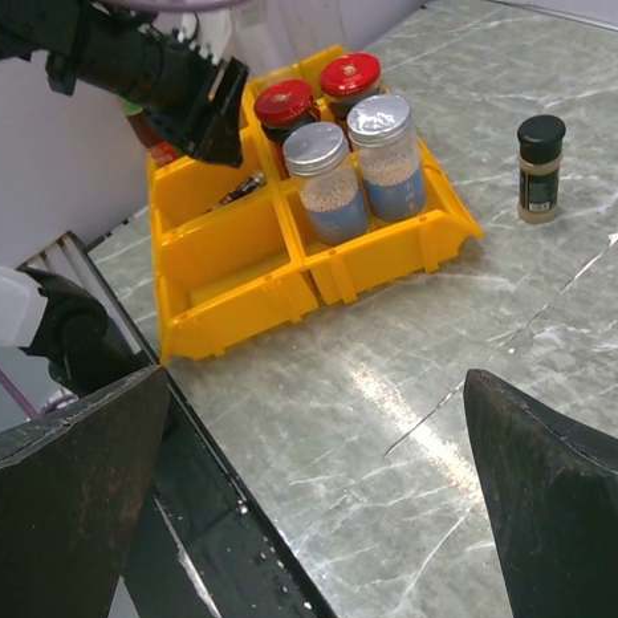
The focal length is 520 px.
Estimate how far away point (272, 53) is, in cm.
65.2
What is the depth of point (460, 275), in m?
0.526
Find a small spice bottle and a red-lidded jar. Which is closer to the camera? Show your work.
Small spice bottle: pixel (543, 131), depth ≈ 46.0 cm
Red-lidded jar: pixel (352, 78), depth ≈ 53.0 cm
Compare the depths: 46.0 < 53.0
Closer to the camera: small spice bottle
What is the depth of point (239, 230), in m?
0.564
